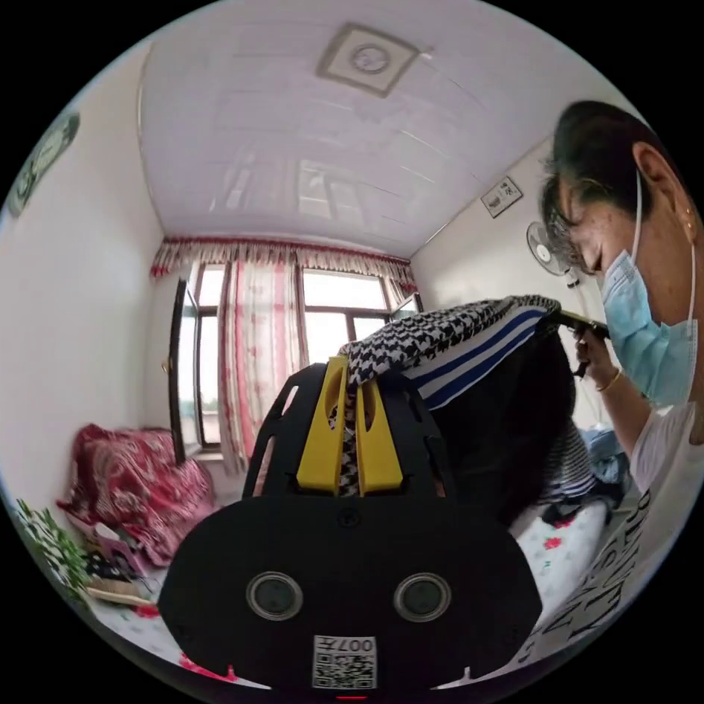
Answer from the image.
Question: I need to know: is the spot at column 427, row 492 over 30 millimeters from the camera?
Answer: yes

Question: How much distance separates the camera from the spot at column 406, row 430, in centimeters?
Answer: 7.7 centimeters

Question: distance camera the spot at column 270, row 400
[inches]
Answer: 84.7 inches

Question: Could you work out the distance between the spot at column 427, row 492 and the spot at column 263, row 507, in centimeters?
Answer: 5.0 centimeters

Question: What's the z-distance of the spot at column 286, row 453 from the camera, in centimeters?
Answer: 6.7 centimeters

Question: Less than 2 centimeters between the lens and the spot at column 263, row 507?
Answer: no

